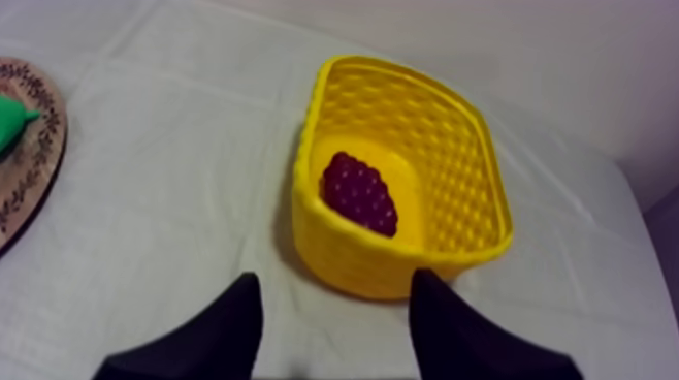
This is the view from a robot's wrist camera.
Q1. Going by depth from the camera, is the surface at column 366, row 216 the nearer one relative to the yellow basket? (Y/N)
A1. N

